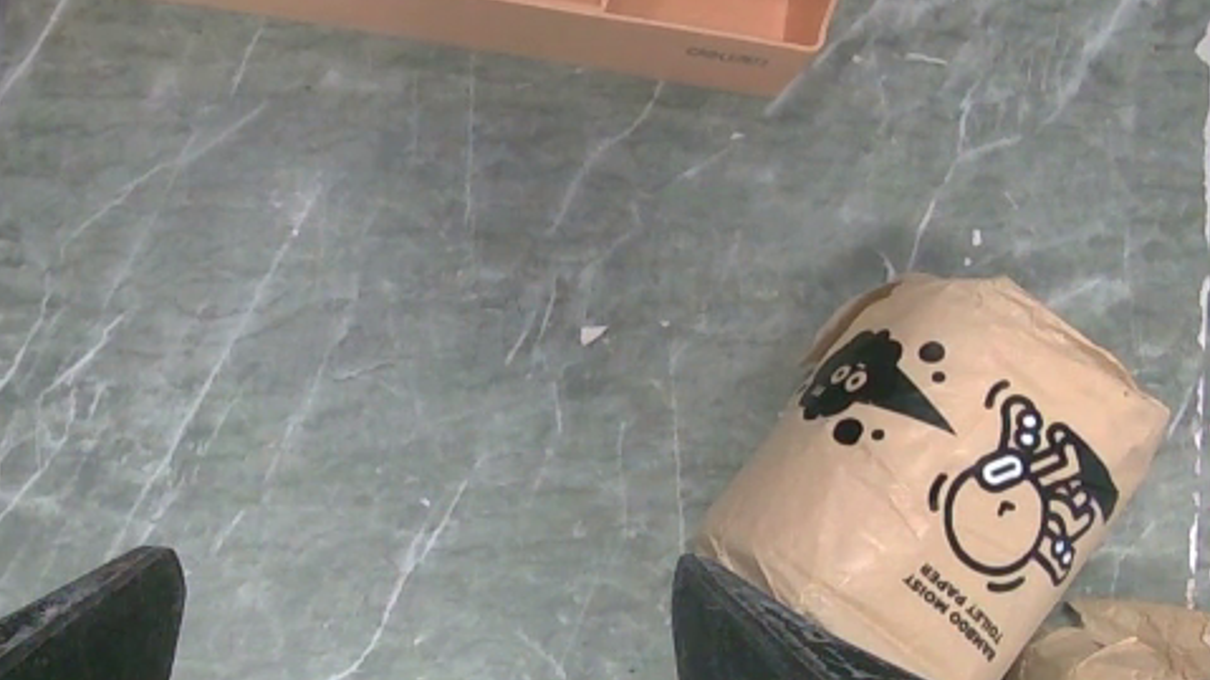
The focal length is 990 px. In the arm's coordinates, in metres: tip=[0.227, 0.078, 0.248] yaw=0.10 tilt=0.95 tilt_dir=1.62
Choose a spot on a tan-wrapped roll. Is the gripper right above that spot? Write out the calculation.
Tan-wrapped roll: at (961, 443)
Going straight down, the gripper lands at: (432, 555)
Offset right in the picture: about 0.159 m
Offset up in the picture: about 0.036 m
Picture right, in the arm's axes = (cos(yaw), sin(yaw)) = (cos(0.10), sin(0.10)) = (0.995, 0.100)
Picture up, in the arm's axes = (-sin(yaw), cos(yaw)) = (-0.100, 0.995)
Move = offset right * picture right + offset up * picture up = 0.159 * (0.995, 0.100) + 0.036 * (-0.100, 0.995) = (0.155, 0.052) m
Target = tip + move = (0.227, 0.078) + (0.155, 0.052) = (0.382, 0.130) m
Distance to move = sqrt(0.155^2 + 0.052^2) = 0.163 m
Lined up (within 0.02 m)? 0.163 >= 0.02, so no
